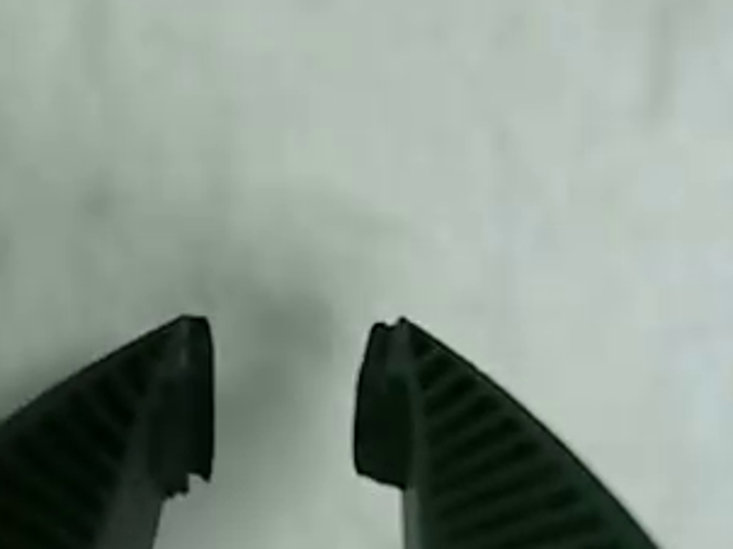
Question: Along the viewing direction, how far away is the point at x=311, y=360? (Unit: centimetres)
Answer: 15 centimetres

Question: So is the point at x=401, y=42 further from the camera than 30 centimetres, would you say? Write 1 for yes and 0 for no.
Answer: 0

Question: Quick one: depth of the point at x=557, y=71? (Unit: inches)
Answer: 6 inches

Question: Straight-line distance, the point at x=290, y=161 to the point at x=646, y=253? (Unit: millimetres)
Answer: 54 millimetres

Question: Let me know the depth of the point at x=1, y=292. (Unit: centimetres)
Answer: 14 centimetres

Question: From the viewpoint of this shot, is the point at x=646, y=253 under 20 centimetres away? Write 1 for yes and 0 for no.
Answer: 1

